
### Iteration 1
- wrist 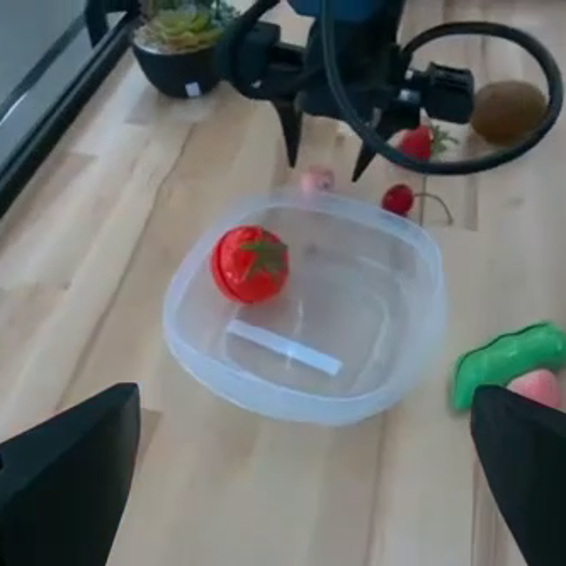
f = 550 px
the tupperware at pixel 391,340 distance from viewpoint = 383 millimeters.

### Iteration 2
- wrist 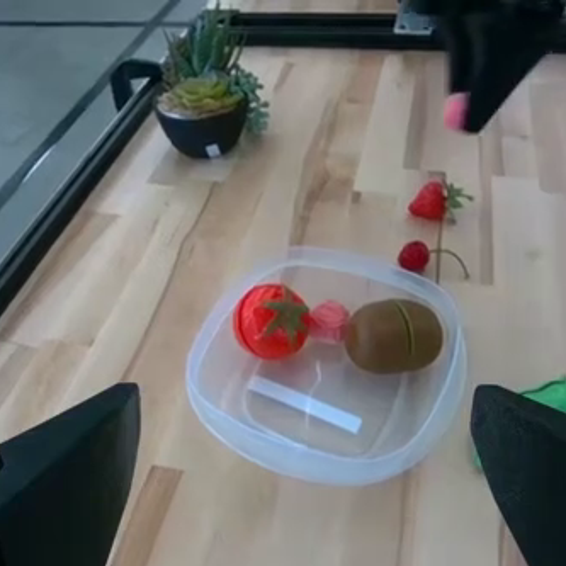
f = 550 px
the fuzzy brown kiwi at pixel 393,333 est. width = 66 millimeters.
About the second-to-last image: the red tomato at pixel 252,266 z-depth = 372 millimeters.
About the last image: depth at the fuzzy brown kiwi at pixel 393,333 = 366 millimeters.
